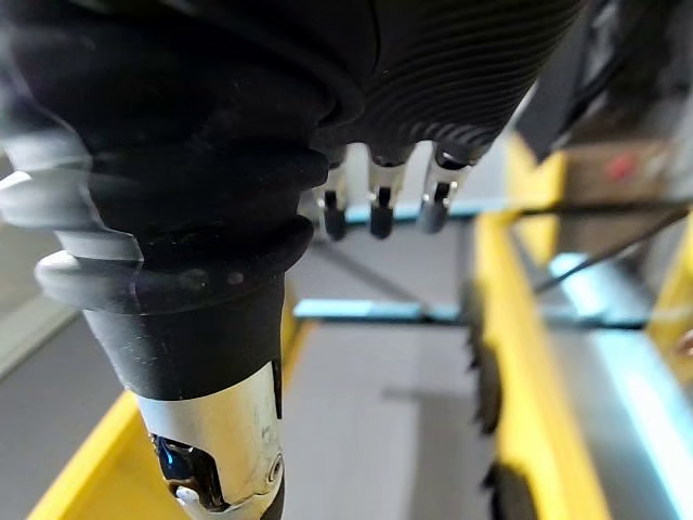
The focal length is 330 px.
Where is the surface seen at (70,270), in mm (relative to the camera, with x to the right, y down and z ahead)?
(-46, -1, 57)

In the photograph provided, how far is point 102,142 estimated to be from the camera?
0.047 m

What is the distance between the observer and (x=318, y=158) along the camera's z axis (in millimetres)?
71

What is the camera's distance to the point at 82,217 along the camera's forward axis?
0.050 m

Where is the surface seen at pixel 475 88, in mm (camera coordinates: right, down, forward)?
(34, -45, 80)

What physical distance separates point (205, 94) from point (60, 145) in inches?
0.88

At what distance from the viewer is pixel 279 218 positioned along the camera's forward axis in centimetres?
6.8

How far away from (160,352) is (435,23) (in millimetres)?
87

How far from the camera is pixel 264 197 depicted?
0.061 m

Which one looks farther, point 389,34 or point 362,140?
point 362,140

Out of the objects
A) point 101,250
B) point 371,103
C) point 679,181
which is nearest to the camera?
point 101,250

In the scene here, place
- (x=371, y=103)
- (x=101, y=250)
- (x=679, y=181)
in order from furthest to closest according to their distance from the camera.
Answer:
(x=679, y=181)
(x=371, y=103)
(x=101, y=250)

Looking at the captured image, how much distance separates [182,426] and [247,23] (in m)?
0.086

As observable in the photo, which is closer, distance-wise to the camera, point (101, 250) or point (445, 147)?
point (101, 250)

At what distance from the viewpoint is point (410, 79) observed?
76 mm

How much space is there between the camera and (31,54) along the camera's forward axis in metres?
0.040

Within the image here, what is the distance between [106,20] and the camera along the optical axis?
3.9 cm

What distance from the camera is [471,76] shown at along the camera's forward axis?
76mm

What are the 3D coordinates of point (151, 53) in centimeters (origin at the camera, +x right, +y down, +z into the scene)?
(-2.3, -2.7, 4.1)

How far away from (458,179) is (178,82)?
12.3cm

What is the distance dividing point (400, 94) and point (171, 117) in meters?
0.057

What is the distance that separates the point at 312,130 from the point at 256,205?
0.068 feet

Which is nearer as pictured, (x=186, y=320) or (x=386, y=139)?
(x=186, y=320)
